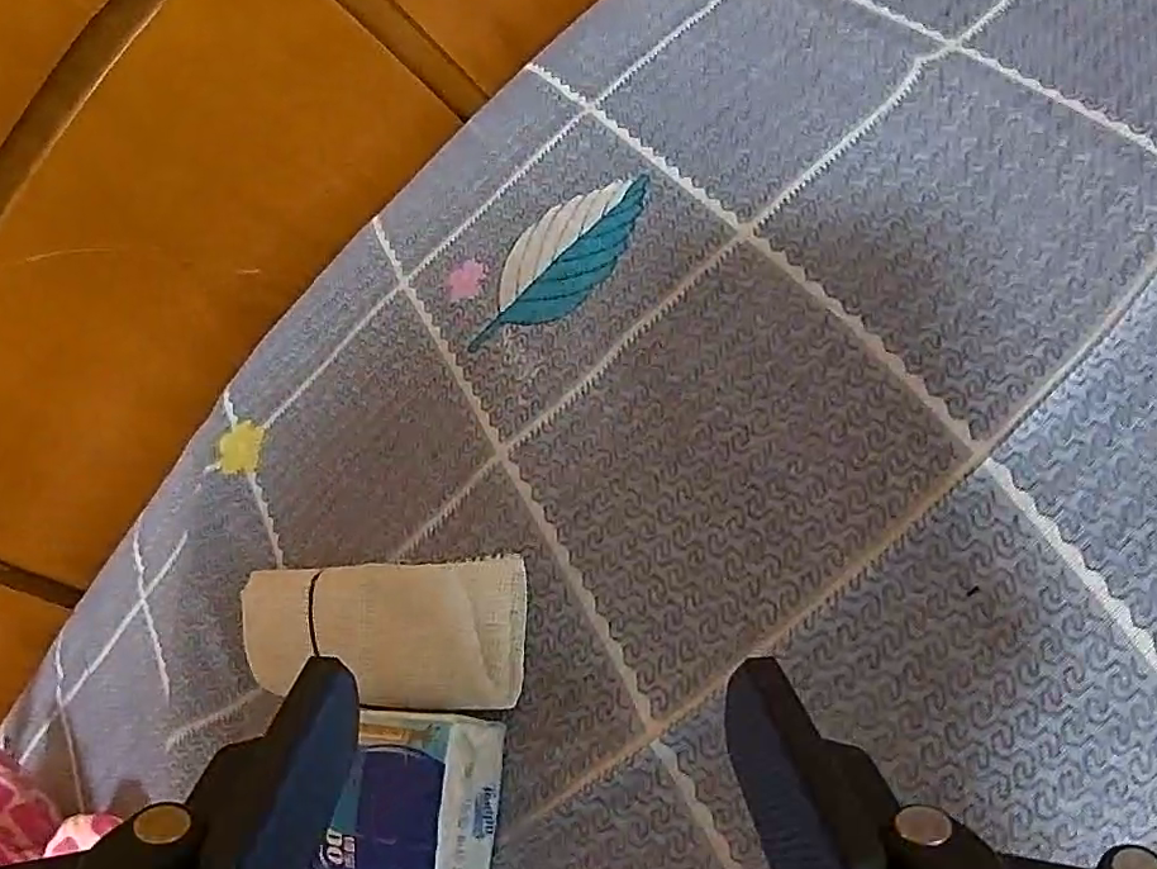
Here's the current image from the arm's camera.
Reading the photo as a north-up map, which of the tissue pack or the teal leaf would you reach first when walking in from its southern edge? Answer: the tissue pack
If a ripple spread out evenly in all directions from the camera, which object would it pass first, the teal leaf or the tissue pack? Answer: the tissue pack
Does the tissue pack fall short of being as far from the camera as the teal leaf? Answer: yes
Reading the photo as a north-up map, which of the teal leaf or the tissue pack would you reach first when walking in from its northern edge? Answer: the teal leaf
